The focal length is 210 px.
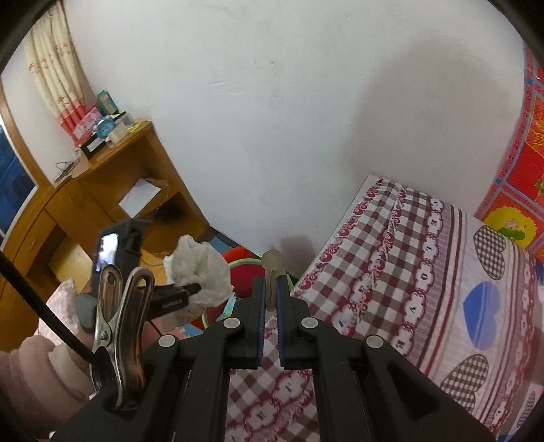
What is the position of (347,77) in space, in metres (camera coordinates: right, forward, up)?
(0.095, 0.203, 0.192)

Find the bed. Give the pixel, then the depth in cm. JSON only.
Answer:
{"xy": [425, 272], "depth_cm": 18.0}

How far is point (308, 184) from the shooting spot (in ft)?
1.370

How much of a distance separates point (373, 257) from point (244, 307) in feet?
0.543

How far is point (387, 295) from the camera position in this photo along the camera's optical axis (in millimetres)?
179

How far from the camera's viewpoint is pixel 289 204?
1.695ft

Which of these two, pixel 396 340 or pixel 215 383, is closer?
pixel 215 383

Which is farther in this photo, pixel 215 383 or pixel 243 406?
pixel 243 406

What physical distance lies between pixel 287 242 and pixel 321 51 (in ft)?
1.863

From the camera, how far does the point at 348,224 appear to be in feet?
0.790

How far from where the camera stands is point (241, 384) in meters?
0.153

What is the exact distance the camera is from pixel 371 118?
9.00 inches

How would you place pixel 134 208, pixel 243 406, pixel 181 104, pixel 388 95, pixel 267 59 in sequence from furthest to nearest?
pixel 134 208
pixel 181 104
pixel 267 59
pixel 388 95
pixel 243 406

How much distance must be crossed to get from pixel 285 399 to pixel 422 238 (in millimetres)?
227

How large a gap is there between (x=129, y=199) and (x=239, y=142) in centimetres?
89.6

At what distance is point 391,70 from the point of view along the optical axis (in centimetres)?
15.9

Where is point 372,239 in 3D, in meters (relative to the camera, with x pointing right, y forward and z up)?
(0.114, 0.221, -0.012)

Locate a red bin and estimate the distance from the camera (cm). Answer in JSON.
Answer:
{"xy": [243, 269], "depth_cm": 57.8}

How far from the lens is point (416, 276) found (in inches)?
7.11
